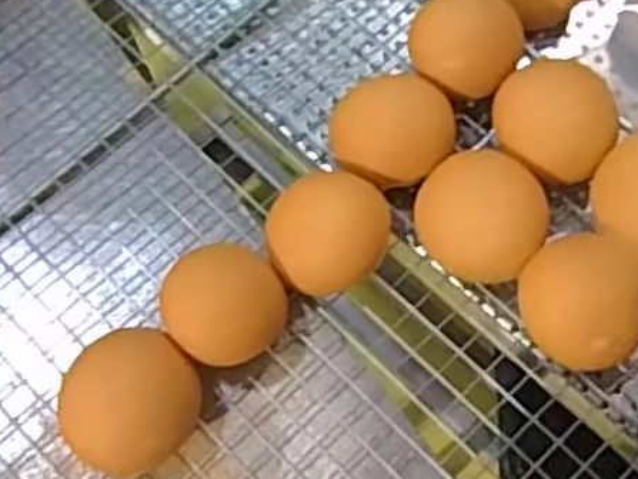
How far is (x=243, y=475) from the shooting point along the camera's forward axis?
21.91 inches

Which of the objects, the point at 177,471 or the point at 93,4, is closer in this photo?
the point at 177,471

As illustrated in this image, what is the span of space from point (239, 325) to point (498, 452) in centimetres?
17.5

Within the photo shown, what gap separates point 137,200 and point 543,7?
30.9cm

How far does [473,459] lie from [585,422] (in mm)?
72

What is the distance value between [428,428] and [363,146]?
7.13 inches

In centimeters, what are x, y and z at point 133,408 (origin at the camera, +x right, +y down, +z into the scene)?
(-10.7, 9.8, 52.9)

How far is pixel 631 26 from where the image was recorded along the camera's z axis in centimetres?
63.0

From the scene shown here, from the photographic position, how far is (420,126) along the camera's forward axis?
0.576 meters

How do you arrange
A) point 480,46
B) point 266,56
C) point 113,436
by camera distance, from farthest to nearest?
1. point 266,56
2. point 480,46
3. point 113,436

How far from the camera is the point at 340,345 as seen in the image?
57.9 centimetres

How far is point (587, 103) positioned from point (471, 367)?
0.592ft

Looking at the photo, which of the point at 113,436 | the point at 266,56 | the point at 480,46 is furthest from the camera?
the point at 266,56

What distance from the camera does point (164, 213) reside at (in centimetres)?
61.0

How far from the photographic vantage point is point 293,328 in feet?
1.916

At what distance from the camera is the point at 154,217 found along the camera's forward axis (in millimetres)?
609

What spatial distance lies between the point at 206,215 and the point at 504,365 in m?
0.218

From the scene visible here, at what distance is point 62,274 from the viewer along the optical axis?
0.600m

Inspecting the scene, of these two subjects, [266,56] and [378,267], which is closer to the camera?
[378,267]

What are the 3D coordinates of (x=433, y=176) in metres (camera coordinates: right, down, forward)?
(0.072, -0.040, 0.573)

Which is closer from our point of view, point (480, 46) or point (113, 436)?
point (113, 436)

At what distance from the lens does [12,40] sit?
65.9 cm

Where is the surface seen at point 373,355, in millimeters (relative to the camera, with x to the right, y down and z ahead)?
(34, 73, 572)
